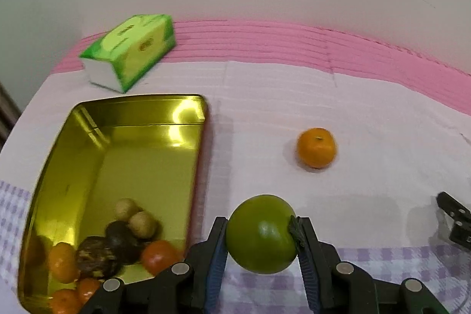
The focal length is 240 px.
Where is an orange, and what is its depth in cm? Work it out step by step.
Pixel: (316, 146)
Edge pixels: (296, 148), (336, 148)
Size in the image = 336 − 296 = 40 px
Actual size ≈ 3.9 cm
Distance from the camera = focal length × actual size ÷ size in the image = 240 × 3.9 ÷ 40 = 23.4 cm
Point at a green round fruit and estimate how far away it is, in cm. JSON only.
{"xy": [259, 239], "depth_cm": 9.7}
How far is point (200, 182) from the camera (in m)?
0.223
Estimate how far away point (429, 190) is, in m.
0.228
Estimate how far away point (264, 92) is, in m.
0.291
